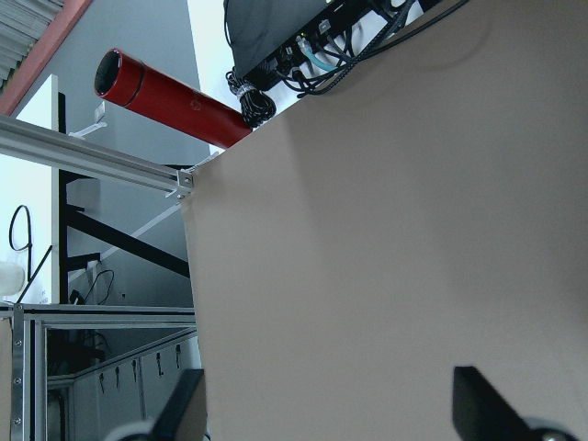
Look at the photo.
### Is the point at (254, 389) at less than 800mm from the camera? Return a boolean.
true

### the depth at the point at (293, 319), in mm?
~493mm

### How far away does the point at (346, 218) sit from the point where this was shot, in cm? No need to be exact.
~46cm

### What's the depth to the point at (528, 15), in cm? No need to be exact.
~37cm

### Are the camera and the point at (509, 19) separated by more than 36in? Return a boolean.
false

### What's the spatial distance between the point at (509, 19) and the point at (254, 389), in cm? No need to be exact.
~47cm

